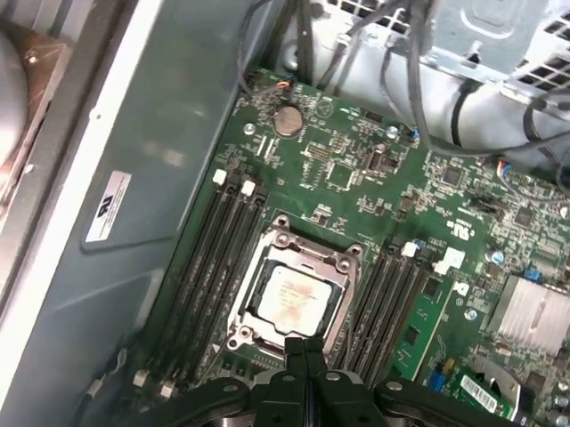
distance from the green circuit board @ (356,170) to the cpu cover @ (336,267) is roughly 0.070 m
distance from the point at (271,181) to the point at (382,256) is roughly 0.094 m
distance from the point at (390,403) to the point at (208,75) is roughly 0.174 m
